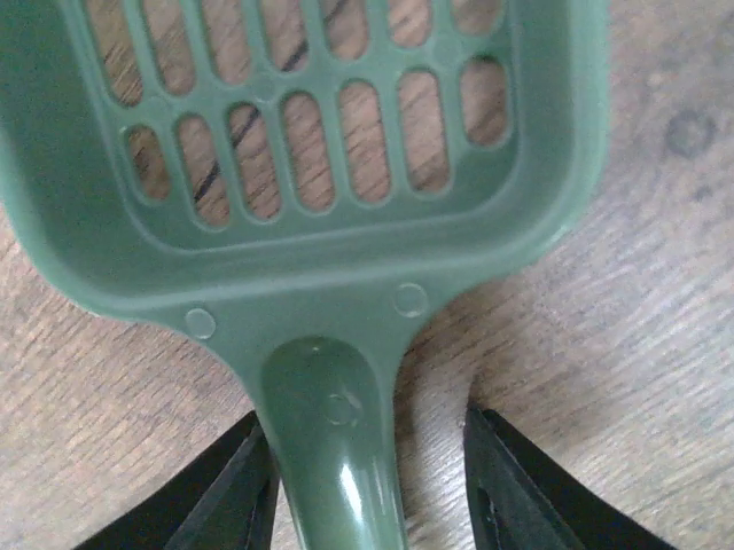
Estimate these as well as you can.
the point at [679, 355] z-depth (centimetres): 8.7
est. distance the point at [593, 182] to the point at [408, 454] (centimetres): 7.0
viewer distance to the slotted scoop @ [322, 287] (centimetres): 6.8
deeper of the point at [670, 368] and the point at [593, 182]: point at [670, 368]
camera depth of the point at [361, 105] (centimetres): 8.1
